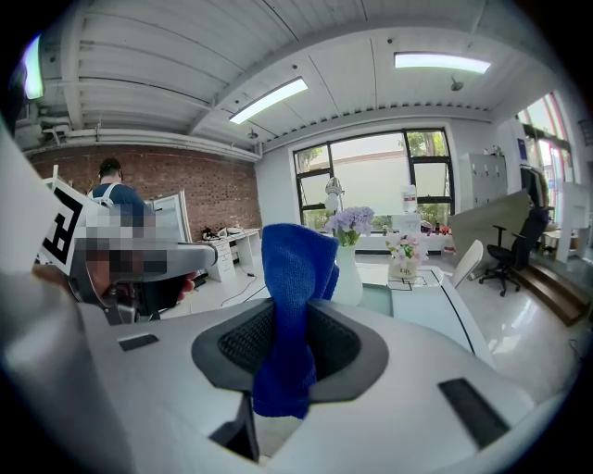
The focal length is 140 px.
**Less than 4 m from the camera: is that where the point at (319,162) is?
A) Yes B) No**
A

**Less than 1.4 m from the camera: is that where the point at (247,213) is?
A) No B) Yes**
A

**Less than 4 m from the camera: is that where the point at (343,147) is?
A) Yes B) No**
A

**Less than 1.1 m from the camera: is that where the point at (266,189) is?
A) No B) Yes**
A

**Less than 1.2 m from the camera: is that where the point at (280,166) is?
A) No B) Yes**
A

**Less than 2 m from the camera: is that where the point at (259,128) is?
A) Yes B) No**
A

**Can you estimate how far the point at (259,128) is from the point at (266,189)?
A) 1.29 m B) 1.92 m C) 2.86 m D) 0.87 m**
D

